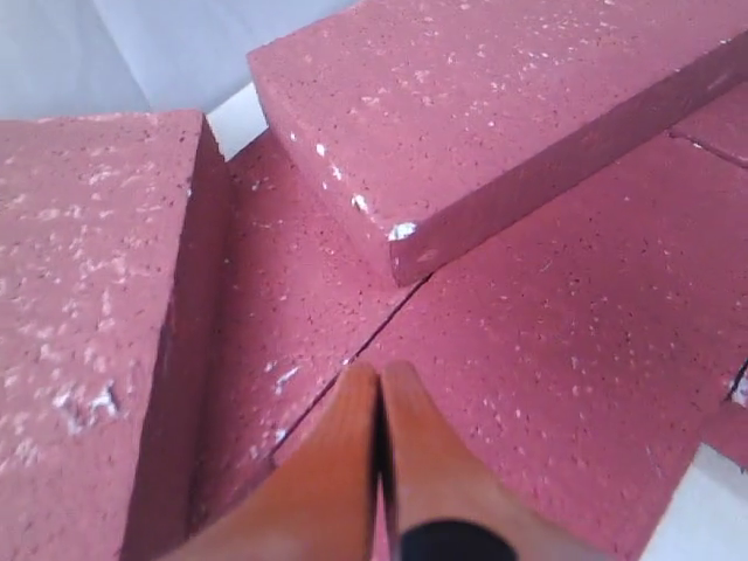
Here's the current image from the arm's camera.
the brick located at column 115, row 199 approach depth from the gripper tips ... 11.1 cm
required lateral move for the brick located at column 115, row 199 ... left
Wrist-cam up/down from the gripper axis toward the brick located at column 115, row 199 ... up
